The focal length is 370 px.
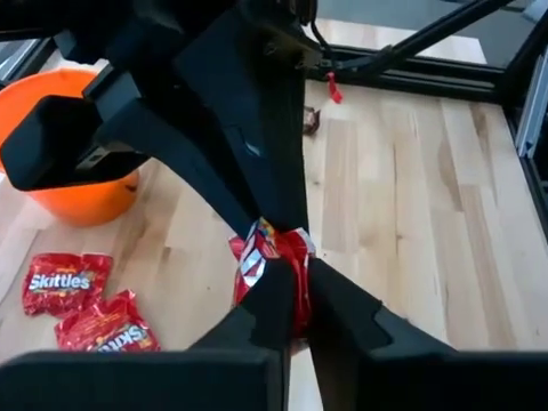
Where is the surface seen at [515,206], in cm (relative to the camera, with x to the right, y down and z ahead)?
(31.0, 0.1, 47.9)

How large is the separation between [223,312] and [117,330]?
102 millimetres

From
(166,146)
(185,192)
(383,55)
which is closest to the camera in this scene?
(166,146)

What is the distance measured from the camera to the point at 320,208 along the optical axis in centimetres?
45.5

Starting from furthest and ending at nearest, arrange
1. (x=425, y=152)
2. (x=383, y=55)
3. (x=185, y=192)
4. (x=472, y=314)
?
(x=383, y=55) → (x=425, y=152) → (x=185, y=192) → (x=472, y=314)

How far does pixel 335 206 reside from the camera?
45.9 centimetres

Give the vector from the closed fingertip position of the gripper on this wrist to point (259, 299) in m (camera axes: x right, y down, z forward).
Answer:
(-0.010, 0.000, -0.033)

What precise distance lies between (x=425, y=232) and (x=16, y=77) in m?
0.600

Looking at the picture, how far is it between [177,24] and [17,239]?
0.391 meters

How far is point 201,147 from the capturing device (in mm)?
128

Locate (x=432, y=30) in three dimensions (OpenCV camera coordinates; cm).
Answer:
(21.8, -24.2, 51.4)

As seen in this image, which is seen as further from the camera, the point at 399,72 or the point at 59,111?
the point at 399,72

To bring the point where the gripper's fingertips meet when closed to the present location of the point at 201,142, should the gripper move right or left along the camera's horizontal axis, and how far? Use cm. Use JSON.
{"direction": "left", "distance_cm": 3.3}

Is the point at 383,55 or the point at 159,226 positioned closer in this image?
the point at 159,226

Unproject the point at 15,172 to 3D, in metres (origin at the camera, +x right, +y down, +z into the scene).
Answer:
(-0.105, -0.013, 0.146)

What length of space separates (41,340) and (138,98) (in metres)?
0.330

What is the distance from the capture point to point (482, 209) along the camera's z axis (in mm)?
472

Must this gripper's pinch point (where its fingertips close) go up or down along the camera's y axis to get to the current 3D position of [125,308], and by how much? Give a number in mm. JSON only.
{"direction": "down", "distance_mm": 82}

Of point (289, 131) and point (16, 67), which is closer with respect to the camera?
point (289, 131)

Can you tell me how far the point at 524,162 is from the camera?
0.525 meters

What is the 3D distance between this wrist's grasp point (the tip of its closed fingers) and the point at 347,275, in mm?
312

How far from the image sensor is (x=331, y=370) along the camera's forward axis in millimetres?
75

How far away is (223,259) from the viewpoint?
406 millimetres

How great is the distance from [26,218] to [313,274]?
1.430 ft

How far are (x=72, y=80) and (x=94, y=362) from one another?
44.5cm

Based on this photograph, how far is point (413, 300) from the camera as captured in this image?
1.301 ft

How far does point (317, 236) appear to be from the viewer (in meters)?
0.432
